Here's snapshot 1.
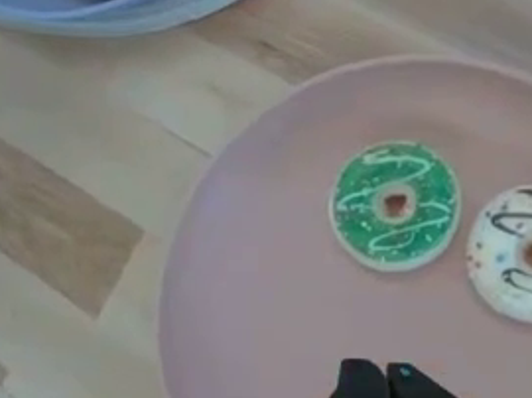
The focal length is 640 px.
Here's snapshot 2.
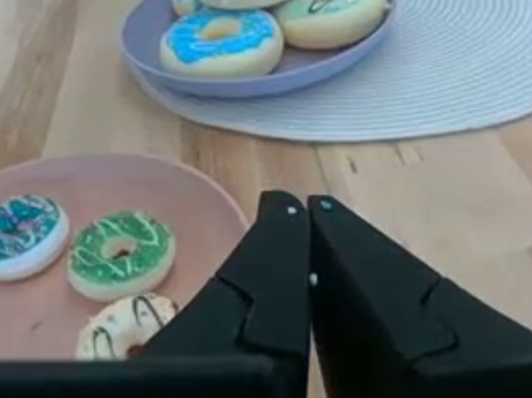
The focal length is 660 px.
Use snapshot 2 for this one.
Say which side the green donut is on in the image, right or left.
left
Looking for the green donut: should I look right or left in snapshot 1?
right
